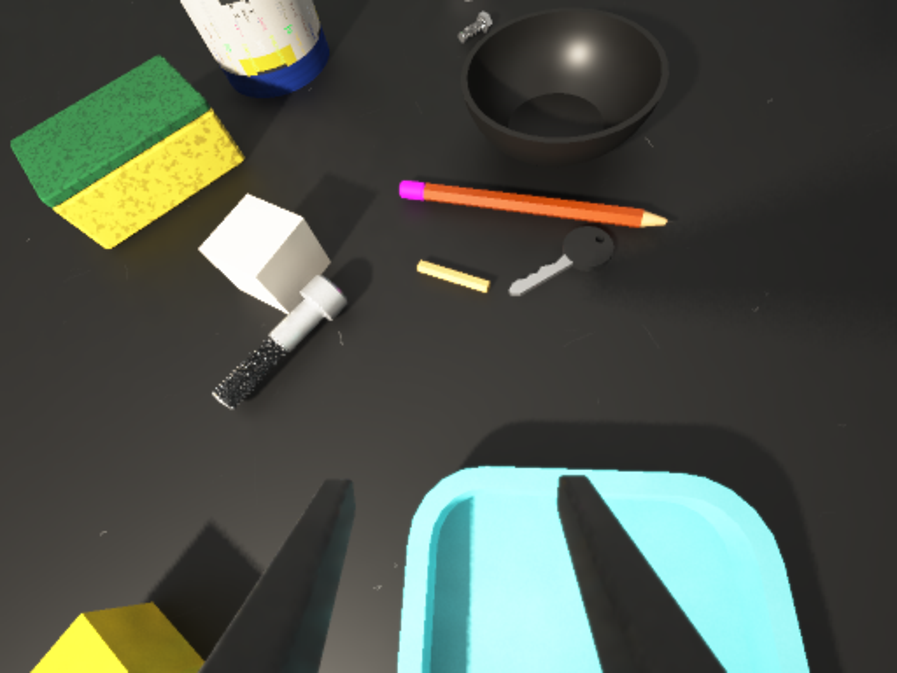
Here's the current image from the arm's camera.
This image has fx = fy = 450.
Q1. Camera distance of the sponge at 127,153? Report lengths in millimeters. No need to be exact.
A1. Around 217 mm.

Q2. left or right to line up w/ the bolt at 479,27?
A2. Right.

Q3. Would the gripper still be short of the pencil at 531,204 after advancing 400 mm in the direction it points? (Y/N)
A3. N.

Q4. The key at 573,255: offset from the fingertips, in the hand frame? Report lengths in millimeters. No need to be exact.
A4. Right: 55 mm; up: 20 mm; forward: 131 mm.

